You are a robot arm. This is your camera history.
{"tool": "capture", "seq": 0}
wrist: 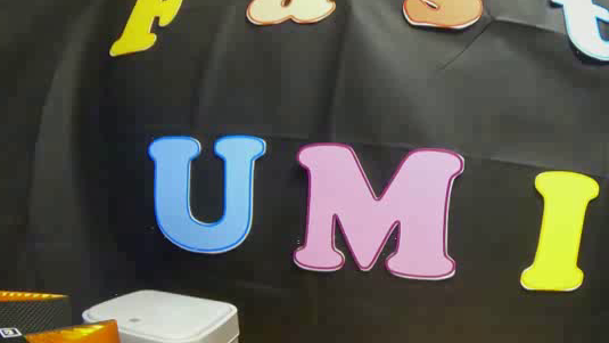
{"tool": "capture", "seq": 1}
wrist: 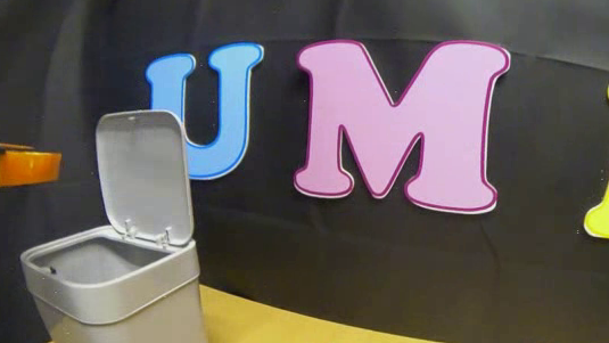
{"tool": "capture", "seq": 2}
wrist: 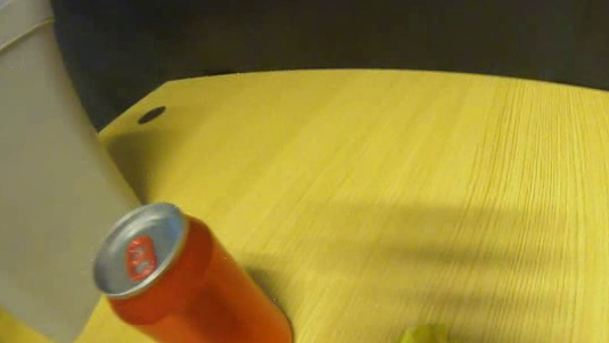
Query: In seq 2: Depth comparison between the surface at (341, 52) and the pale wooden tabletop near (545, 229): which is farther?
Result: The surface at (341, 52).
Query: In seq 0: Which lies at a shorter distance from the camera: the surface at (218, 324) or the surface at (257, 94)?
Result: The surface at (218, 324).
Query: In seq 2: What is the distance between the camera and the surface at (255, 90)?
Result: 512 millimetres.
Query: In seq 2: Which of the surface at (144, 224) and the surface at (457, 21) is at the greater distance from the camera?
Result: The surface at (457, 21).
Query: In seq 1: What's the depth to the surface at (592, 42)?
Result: 393 millimetres.
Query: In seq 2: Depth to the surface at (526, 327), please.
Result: 151 millimetres.
